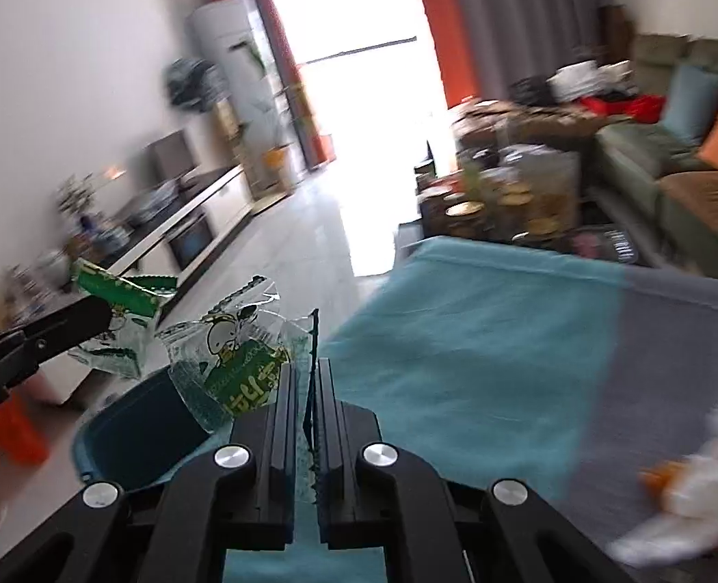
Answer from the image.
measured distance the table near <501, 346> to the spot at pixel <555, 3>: 3.8m
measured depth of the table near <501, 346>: 0.3m
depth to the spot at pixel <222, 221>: 2.6m
